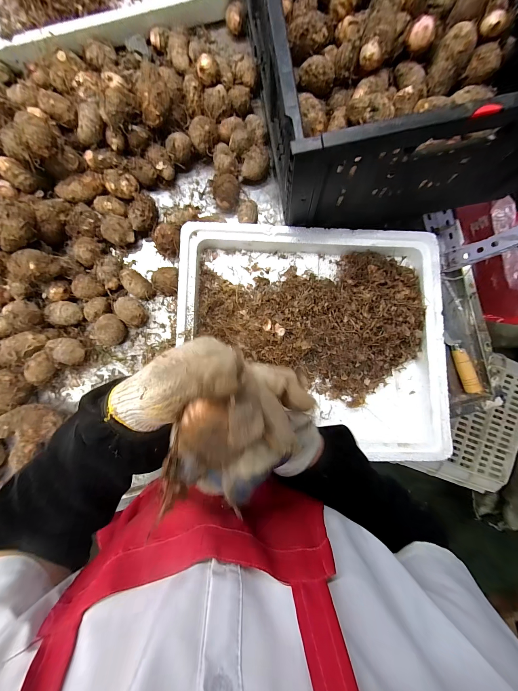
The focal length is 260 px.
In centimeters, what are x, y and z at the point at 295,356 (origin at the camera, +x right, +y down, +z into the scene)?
(5.9, 1.7, 42.4)

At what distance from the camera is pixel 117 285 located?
0.449m

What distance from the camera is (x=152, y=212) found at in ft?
1.468

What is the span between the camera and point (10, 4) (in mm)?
451

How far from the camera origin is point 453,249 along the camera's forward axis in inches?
19.22

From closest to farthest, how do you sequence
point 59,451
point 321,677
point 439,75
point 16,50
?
point 321,677 < point 59,451 < point 439,75 < point 16,50

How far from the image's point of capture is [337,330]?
0.427 meters

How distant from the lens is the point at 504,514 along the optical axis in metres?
0.843

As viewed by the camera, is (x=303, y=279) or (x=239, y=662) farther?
(x=303, y=279)

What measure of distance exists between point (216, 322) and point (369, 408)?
0.301 metres

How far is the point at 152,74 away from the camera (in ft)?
1.326

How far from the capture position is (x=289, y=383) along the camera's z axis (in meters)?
0.210

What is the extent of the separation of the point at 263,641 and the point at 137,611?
8.6cm

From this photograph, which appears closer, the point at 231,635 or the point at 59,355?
the point at 231,635

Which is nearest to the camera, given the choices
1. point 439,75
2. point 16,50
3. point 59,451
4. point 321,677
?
point 321,677

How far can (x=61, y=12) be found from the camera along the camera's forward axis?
1.478 ft

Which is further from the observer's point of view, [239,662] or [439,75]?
[439,75]

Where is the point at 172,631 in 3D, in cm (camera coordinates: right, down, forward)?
(-5.2, 17.4, 15.9)

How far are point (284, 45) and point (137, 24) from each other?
0.396 metres

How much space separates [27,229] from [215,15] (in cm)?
51.0

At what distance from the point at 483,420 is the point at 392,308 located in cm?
53.2

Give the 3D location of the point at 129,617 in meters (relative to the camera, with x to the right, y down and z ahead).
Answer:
(-0.086, 0.181, 0.175)

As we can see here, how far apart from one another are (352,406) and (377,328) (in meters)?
0.137
